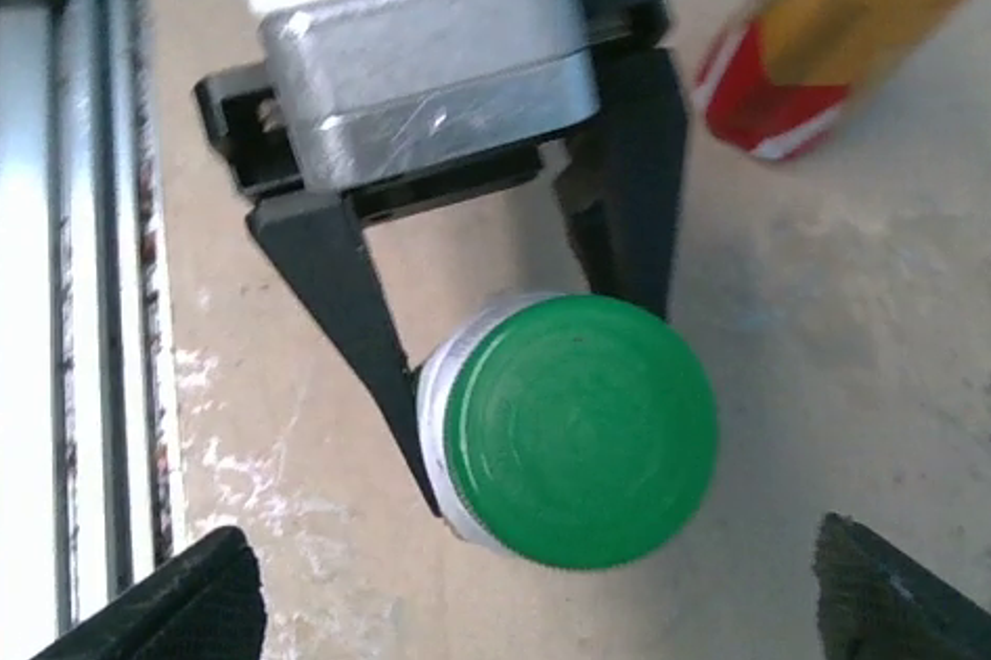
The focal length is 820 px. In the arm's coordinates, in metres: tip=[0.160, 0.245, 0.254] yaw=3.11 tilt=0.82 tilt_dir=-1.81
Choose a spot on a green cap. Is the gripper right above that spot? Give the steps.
Green cap: at (577, 428)
Where the gripper would land: (510, 564)
Offset right in the picture ~ 0.008 m
Offset up in the picture ~ 0.018 m
Picture right, in the arm's axes = (cos(yaw), sin(yaw)) = (cos(3.11), sin(3.11)) = (-1.000, 0.032)
Picture up, in the arm's axes = (-sin(yaw), cos(yaw)) = (-0.032, -1.000)
Move = offset right * picture right + offset up * picture up = 0.008 * (-1.000, 0.032) + 0.018 * (-0.032, -1.000) = (-0.009, -0.018) m
Goal = tip + move = (0.160, 0.245) + (-0.009, -0.018) = (0.151, 0.227) m
Length of the move = sqrt((-0.009)**2 + (-0.018)**2) = 0.02012 m
Lined up (within 0.02 m)? 0.02012 >= 0.02, so no
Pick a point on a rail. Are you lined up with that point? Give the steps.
Rail: at (21, 208)
Where the gripper would land: (510, 564)
Offset right in the picture ~ -0.166 m
Offset up in the picture ~ 0.140 m
Picture right, in the arm's axes = (cos(yaw), sin(yaw)) = (cos(3.11), sin(3.11)) = (-1.000, 0.032)
Picture up, in the arm's axes = (-sin(yaw), cos(yaw)) = (-0.032, -1.000)
Move = offset right * picture right + offset up * picture up = -0.166 * (-1.000, 0.032) + 0.140 * (-0.032, -1.000) = (0.162, -0.145) m
Goal = tip + move = (0.160, 0.245) + (0.162, -0.145) = (0.322, 0.100) m
Length of the move = sqrt(0.162**2 + (-0.145)**2) = 0.217 m
Lined up (within 0.02 m)? 0.217 >= 0.02, so no
